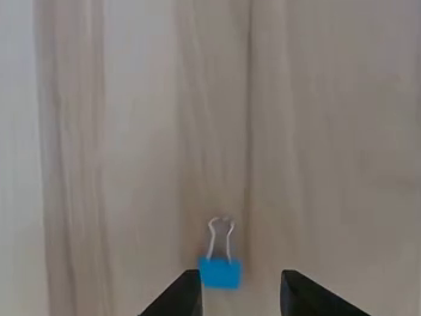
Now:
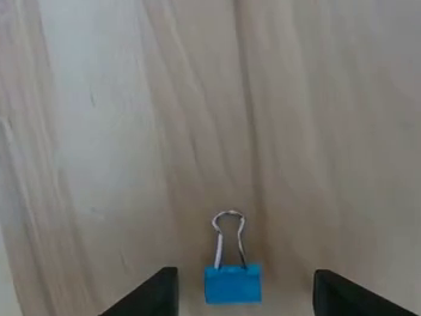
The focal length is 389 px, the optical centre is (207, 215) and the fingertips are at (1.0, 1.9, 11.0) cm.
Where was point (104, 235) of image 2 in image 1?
[127, 229]
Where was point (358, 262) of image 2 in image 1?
[315, 263]
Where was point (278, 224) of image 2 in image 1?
[258, 232]
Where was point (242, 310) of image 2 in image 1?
[222, 294]
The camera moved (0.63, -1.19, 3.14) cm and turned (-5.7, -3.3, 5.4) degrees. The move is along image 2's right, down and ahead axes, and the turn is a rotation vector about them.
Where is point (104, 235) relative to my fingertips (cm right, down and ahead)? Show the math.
Same point in image 1: (127, 229)
Lens distortion: small
Corrected for the turn = (127, 229) rotated by (5.7, 3.3, -5.4) degrees = (150, 197)
Disparity in x = 150 - 104 = 46 px
Pixels from centre = 150 - 207 = -57 px
Depth = (focal length * move right - pixels from centre * move ahead) / disparity = (389 * 0.63 - (-57) * 3.14) / 46 = (245.07 - (-178.98)) / 46 = 424.05 / 46 = 9.2 cm
Right of the camera = (x - centre x) * depth / focal length = (104 - 207) * 9.2 / 389 = -2.4 cm
Down from the camera = (y - centre y) * depth / focal length = (235 - 215) * 9.2 / 389 = 0.5 cm
From the fingertips = (right, down, depth) - fingertips = (-2.4, 0.5, 9.2) - (1.0, 1.9, 11.0) = (-3.4, -1.4, -1.8) cm
Would closing now pinch that exact spot? no
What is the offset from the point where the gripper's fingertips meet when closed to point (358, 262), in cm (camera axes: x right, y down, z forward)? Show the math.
Same point in image 1: (315, 263)
Lens distortion: small
Corrected for the turn = (315, 263) rotated by (5.7, 3.3, -5.4) degrees = (341, 213)
Disparity in y = 213 - 262 = -49 px
Pixels from centre = 213 - 215 = -2 px
Depth = (focal length * move down - pixels from centre * move ahead) / disparity = (389 * (-1.19) - (-2) * 3.14) / (-49) = (-462.91 - (-6.28)) / (-49) = -456.63 / (-49) = 9.3 cm
Right of the camera = (x - centre x) * depth / focal length = (358 - 207) * 9.3 / 389 = 3.6 cm
Down from the camera = (y - centre y) * depth / focal length = (262 - 215) * 9.3 / 389 = 1.1 cm
From the fingertips = (right, down, depth) - fingertips = (3.6, 1.1, 9.3) - (1.0, 1.9, 11.0) = (2.6, -0.8, -1.7) cm
Would closing now pinch that exact spot? maybe
